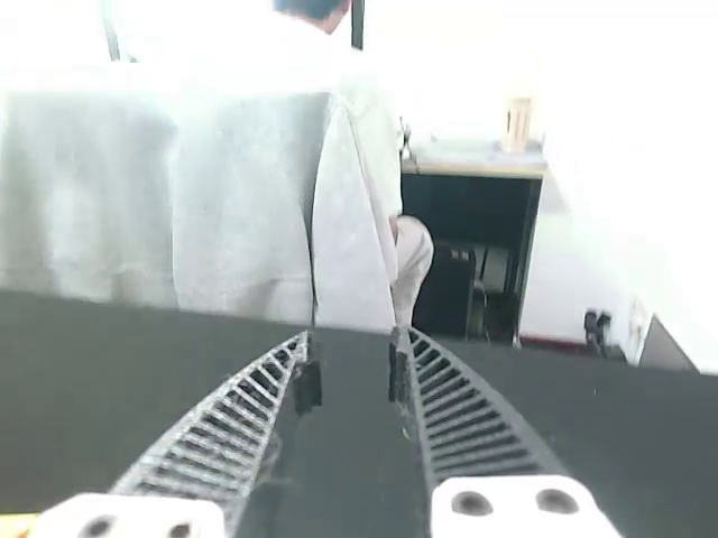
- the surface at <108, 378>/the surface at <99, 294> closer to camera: the surface at <108, 378>
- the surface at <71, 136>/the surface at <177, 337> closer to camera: the surface at <177, 337>
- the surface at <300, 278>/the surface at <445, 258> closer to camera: the surface at <300, 278>
